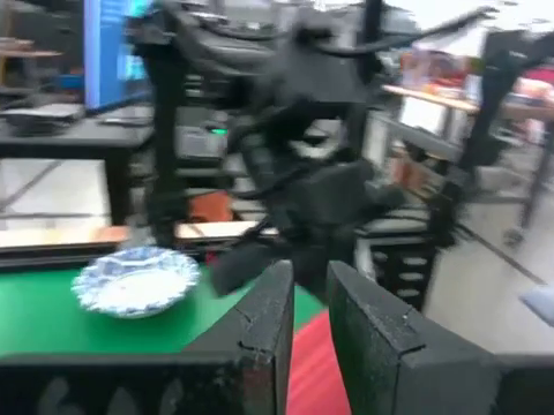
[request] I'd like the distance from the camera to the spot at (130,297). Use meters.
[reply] 0.602 m, roughly.
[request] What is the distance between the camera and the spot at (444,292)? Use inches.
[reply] It's 92.2 in away.
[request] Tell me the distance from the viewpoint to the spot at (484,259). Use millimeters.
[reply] Roughly 2759 mm from the viewpoint.
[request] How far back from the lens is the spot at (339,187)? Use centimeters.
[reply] It's about 27.5 cm away.
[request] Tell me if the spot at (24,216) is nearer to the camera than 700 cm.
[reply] Yes
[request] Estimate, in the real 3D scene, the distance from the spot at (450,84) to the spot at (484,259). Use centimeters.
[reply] My estimate is 164.7 cm.
